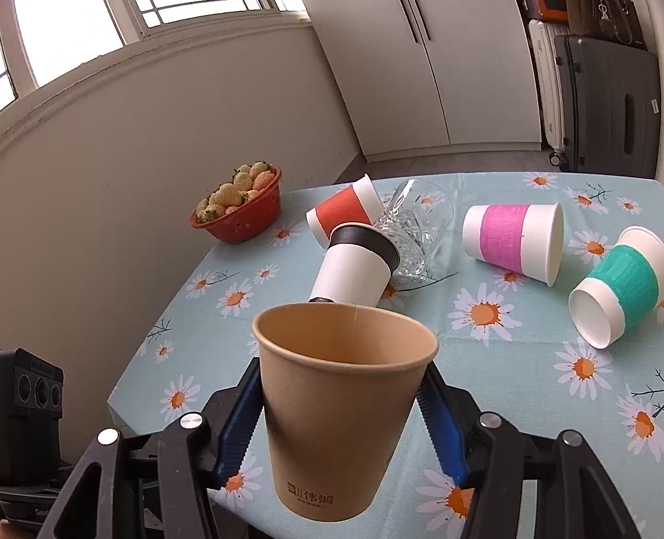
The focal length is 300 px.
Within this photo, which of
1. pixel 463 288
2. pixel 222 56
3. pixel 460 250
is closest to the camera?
pixel 463 288

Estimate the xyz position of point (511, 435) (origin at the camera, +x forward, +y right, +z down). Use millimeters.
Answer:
(63, 50, 45)

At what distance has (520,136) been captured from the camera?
1.20m

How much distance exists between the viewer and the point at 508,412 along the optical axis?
6.72 inches

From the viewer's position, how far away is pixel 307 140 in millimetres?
1255

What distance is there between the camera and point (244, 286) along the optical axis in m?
0.41

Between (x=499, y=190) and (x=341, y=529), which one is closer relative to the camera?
(x=341, y=529)

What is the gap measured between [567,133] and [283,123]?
1176 mm

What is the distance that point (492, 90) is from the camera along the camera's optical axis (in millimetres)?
1106

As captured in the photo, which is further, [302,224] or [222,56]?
[222,56]

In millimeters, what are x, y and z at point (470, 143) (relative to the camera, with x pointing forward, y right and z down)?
(1362, 716, -674)

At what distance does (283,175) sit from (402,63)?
2.746ft

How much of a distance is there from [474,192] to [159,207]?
2.368ft

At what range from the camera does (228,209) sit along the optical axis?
0.46m

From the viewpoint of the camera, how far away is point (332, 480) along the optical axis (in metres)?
0.09

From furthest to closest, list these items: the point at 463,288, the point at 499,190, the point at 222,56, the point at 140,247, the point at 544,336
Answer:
the point at 222,56 > the point at 140,247 > the point at 499,190 > the point at 463,288 > the point at 544,336

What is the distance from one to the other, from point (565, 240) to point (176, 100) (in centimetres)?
94.4

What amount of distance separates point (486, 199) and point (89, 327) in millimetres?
813

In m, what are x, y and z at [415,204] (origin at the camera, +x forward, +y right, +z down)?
(0.287, 0.083, -0.066)

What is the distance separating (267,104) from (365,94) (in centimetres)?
63.5

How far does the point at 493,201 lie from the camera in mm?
352

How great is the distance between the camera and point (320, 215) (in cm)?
36.6

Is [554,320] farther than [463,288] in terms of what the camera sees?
No
